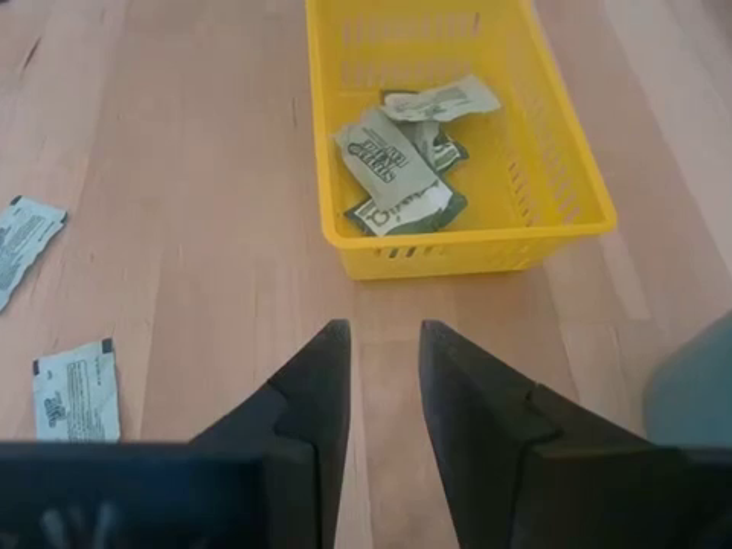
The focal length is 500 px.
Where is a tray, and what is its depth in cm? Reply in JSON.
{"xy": [572, 195], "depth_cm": 20.9}
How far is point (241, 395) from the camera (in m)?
0.209
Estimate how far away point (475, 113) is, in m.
0.281
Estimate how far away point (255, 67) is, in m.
0.305
